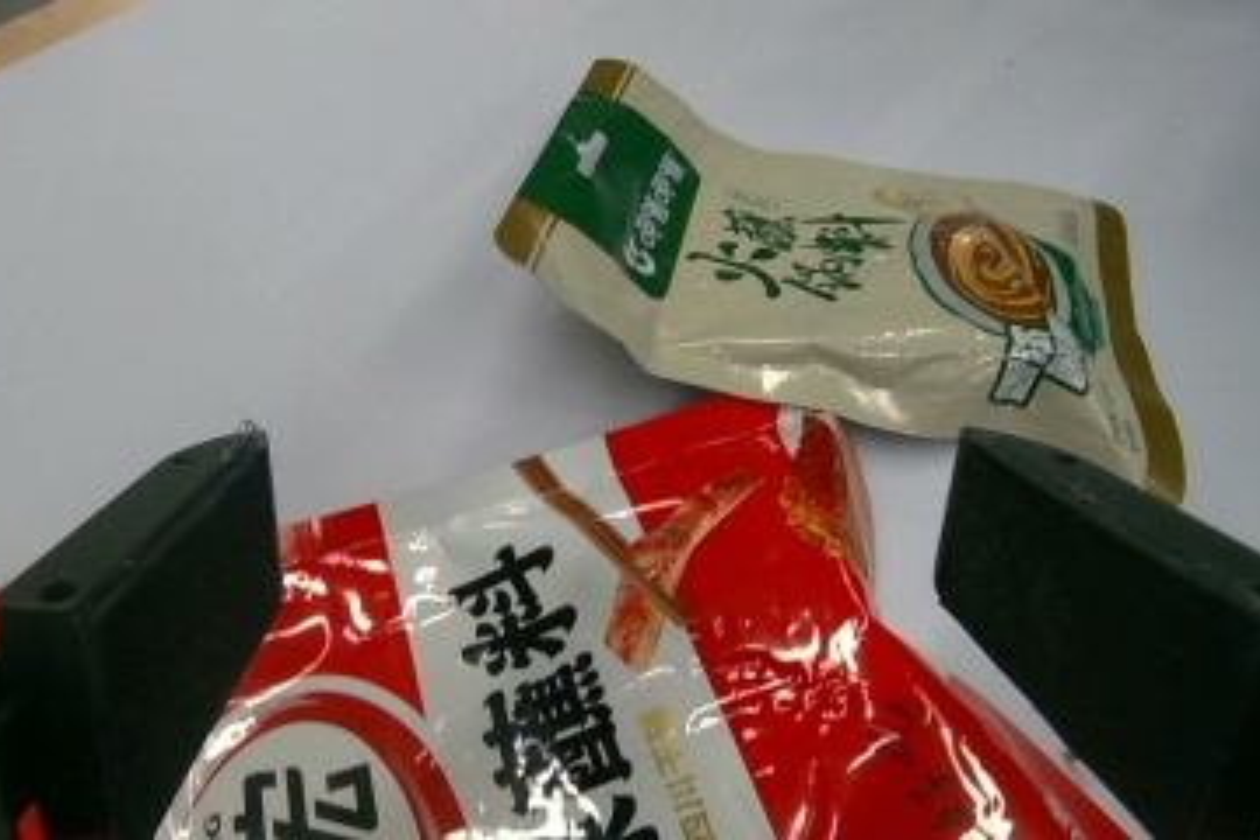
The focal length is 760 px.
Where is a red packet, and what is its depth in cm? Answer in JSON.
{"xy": [607, 666], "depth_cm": 15.8}
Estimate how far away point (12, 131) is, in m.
0.303
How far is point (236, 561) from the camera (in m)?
0.084
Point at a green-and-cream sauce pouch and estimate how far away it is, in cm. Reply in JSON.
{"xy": [834, 278], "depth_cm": 21.2}
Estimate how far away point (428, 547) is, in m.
0.181
